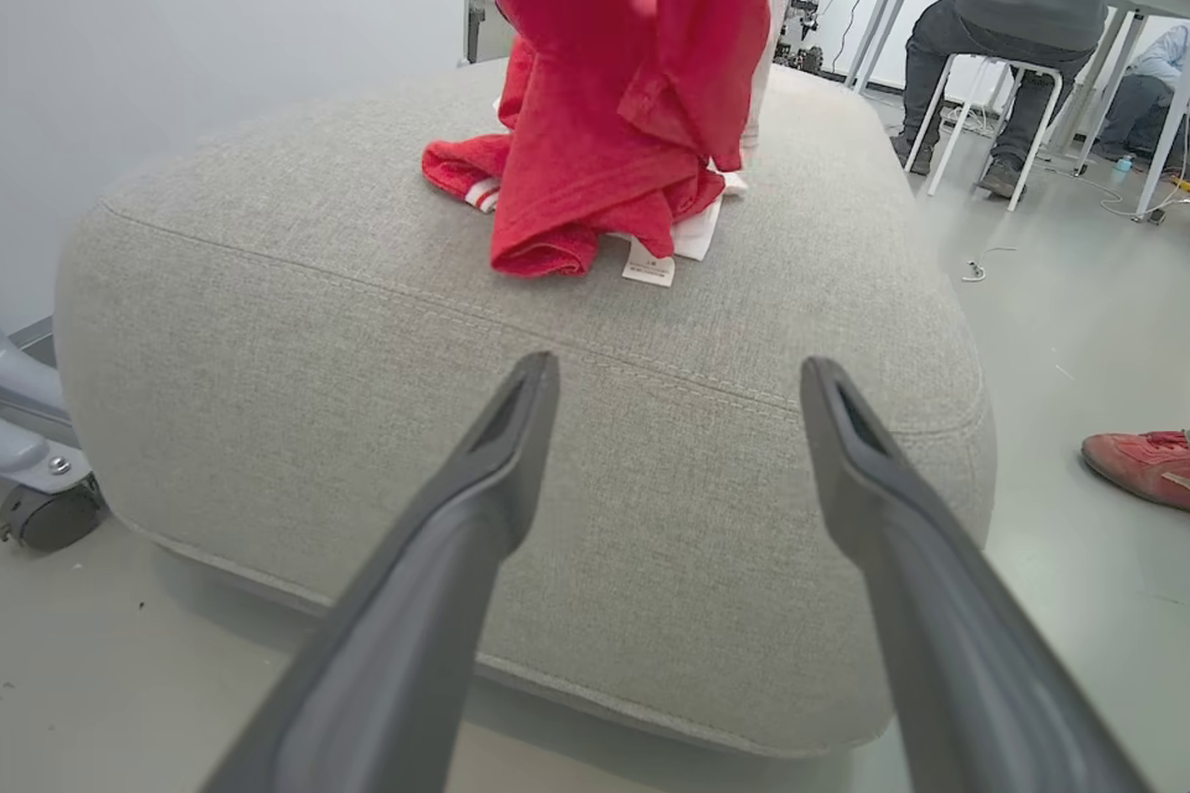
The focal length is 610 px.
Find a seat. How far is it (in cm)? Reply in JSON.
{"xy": [426, 411], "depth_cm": 28.5}
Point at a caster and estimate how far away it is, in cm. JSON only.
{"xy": [41, 512], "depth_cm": 45.6}
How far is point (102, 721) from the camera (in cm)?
38.4
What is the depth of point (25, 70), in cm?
50.9
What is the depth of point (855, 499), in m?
0.078
